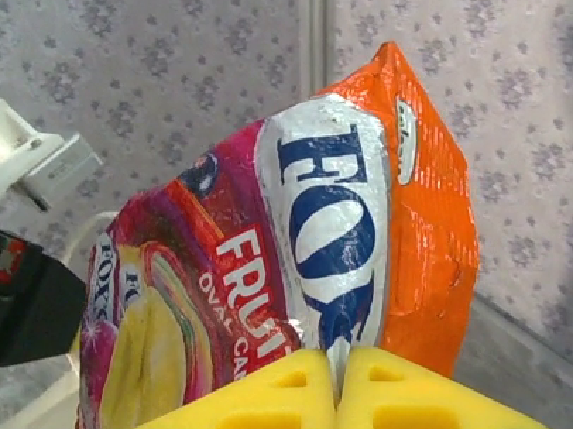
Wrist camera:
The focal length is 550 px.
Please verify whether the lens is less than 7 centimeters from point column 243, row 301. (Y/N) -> N
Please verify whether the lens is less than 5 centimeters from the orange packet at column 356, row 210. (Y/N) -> N
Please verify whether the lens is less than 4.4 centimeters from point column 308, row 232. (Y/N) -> N
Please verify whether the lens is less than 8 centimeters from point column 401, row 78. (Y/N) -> N
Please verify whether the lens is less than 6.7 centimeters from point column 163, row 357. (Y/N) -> N
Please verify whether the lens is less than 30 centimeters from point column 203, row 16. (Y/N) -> N
